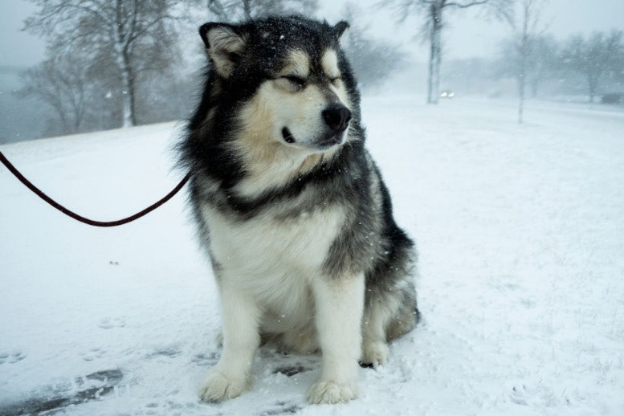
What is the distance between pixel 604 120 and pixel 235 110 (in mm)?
23327

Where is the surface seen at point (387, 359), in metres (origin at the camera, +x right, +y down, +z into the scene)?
(0.54, 1.07, 3.07)

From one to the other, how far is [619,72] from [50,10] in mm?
54412

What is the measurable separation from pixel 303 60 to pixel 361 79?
1961 inches

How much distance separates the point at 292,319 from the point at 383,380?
0.72 metres

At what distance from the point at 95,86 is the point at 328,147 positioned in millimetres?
42786

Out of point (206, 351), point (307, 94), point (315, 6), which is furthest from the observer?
point (315, 6)

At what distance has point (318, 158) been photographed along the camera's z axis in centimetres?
259

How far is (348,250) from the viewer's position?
2.63 m

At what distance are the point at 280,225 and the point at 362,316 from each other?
1021 millimetres

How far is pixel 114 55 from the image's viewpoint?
26297 millimetres

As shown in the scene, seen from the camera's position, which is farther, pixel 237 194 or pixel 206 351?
pixel 206 351

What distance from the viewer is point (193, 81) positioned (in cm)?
296

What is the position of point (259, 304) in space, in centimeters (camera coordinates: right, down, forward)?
(-35, 65, 290)

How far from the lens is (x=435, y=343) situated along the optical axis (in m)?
3.29

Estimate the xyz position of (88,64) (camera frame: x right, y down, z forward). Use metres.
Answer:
(-13.96, -8.96, 27.09)

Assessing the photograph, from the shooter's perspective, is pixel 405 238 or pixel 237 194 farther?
pixel 405 238

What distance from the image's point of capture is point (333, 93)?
241cm

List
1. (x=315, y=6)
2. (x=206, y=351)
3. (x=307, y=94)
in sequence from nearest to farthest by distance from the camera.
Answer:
1. (x=307, y=94)
2. (x=206, y=351)
3. (x=315, y=6)

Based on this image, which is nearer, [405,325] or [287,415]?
[287,415]

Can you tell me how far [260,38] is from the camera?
8.38 ft

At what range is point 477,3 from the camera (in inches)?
1198

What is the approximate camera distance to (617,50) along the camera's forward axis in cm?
4756
